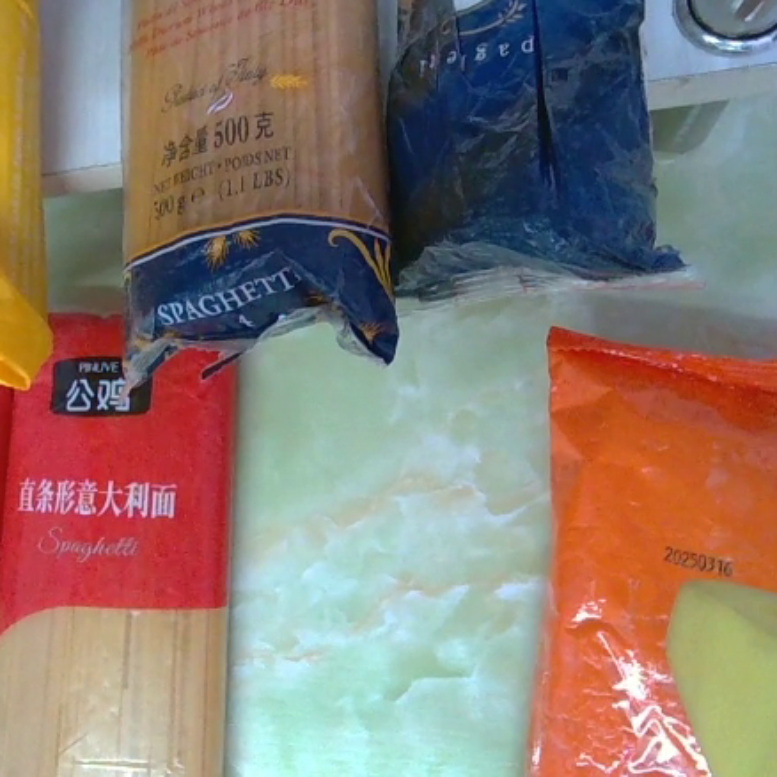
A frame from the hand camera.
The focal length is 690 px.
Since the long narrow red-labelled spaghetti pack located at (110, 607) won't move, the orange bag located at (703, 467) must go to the left in the image to meet it.
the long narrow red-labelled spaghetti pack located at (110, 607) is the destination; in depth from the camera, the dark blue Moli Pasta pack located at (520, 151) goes farther
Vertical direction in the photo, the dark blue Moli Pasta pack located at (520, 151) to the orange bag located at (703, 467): down.
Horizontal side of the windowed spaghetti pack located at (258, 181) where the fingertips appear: right
